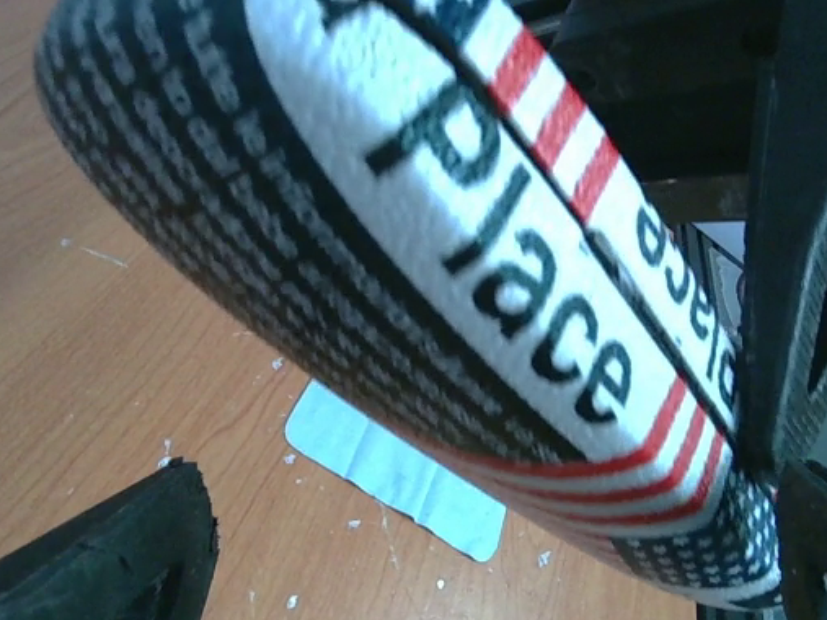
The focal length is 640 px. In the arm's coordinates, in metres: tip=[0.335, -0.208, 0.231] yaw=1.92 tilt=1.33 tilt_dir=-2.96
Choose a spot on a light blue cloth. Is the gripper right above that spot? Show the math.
Light blue cloth: pixel (327, 429)
Spot straight below the gripper: (491, 503)
Offset right in the picture ≈ 0.040 m, ignoring height (the point only appears left of the landing spot because of the viewpoint)
Offset up in the picture ≈ 0.153 m
Picture right, in the arm's axes = (cos(yaw), sin(yaw)) = (cos(1.92), sin(1.92)) = (-0.342, 0.940)
Picture up, in the arm's axes = (-sin(yaw), cos(yaw)) = (-0.940, -0.342)
Move = offset right × picture right + offset up × picture up = 0.040 × (-0.342, 0.940) + 0.153 × (-0.940, -0.342) = (-0.157, -0.015) m
Goal = tip + move = (0.335, -0.208) + (-0.157, -0.015) = (0.178, -0.223) m
Length of the move = √((-0.157)² + (-0.015)²) = 0.158 m
Lined up (within 0.02 m)? 0.158 ≥ 0.02, so no
